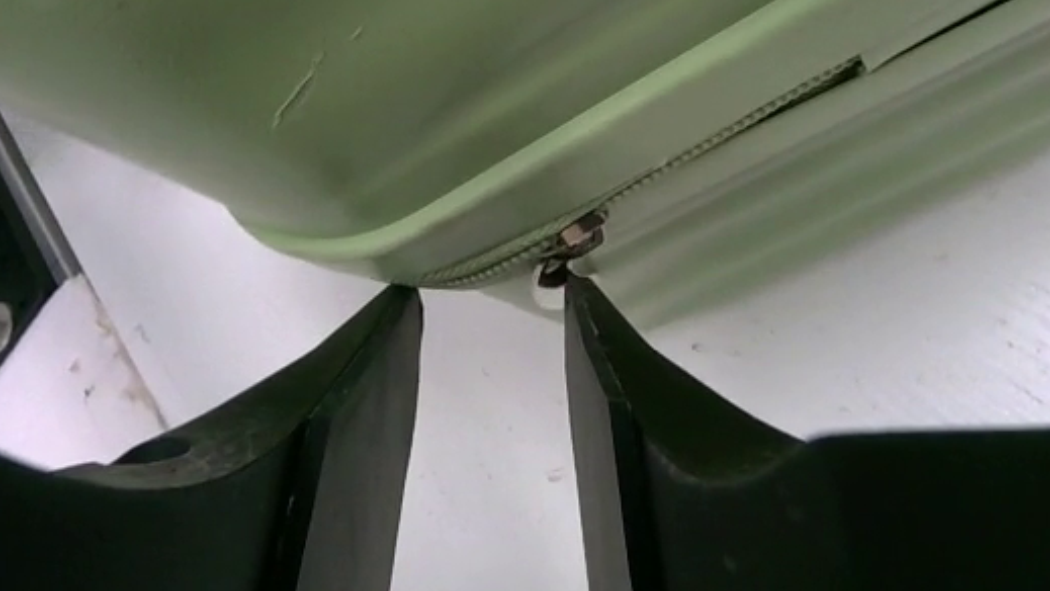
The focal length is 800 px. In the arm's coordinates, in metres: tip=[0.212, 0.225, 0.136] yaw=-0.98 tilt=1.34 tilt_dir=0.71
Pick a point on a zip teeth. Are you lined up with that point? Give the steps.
Zip teeth: pixel (531, 247)
Where the gripper would land if lowered vertically: (491, 297)
Gap right in the image ~ 0.014 m
Gap up in the image ~ 0.003 m
Image right, in the arm's axes = (cos(yaw), sin(yaw)) = (cos(-0.98), sin(-0.98)) = (0.557, -0.830)
Image up, in the arm's axes = (-sin(yaw), cos(yaw)) = (0.830, 0.557)
Move = gap right * image right + gap up * image up = 0.014 * (0.557, -0.830) + 0.003 * (0.830, 0.557) = (0.010, -0.010) m
New position = tip + move = (0.212, 0.225) + (0.010, -0.010) = (0.222, 0.215) m
Length of the move = sqrt(0.010**2 + (-0.010)**2) = 0.014 m
Lined up (within 0.02 m)? 0.014 < 0.02, so yes
